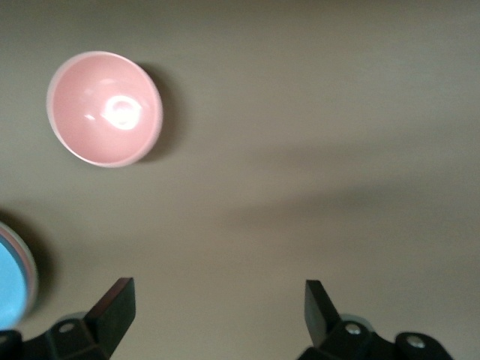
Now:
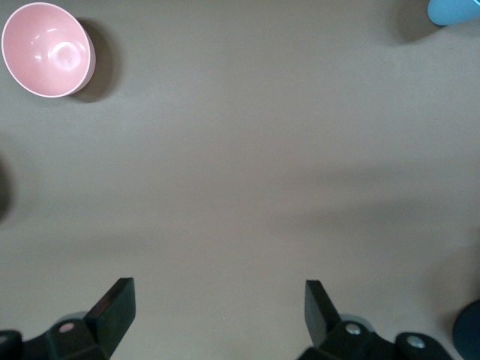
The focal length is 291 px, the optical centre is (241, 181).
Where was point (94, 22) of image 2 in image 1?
[155, 66]
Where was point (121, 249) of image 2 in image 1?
[193, 331]
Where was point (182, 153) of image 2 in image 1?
[266, 216]
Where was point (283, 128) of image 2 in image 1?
[388, 179]
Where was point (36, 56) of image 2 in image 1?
[87, 116]
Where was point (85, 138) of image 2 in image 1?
[145, 206]
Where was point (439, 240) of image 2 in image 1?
out of view
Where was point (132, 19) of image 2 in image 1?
[200, 60]
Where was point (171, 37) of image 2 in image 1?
[249, 80]
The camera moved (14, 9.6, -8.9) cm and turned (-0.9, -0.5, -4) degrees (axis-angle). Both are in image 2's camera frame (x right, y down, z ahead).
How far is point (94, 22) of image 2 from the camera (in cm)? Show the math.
In image 1: (155, 66)
Lens distortion: small
Without the rotation = (155, 66) rotated by (0.9, 0.5, 4) degrees = (166, 55)
Disparity in x = 166 − 94 = 72 px
Pixels from centre = 166 − 241 = -75 px
Depth = (focal length × move right − pixels from centre × move ahead) ÷ disparity = (291 × 14 − (-75) × (-8.9)) ÷ 72 = (4074 − 667.5) ÷ 72 = 3406.5 ÷ 72 = 47.3 cm
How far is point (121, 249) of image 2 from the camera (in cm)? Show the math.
In image 1: (193, 331)
Lens distortion: small
Without the rotation = (193, 331) rotated by (0.9, 0.5, 4) degrees = (186, 321)
Disparity in y = 321 − 249 = 72 px
Pixels from centre = 321 − 181 = 140 px
Depth = (focal length × move down − pixels from centre × move ahead) ÷ disparity = (291 × 9.6 − 140 × (-8.9)) ÷ 72 = (2793.6 − (-1246)) ÷ 72 = 4039.6 ÷ 72 = 56.1 cm
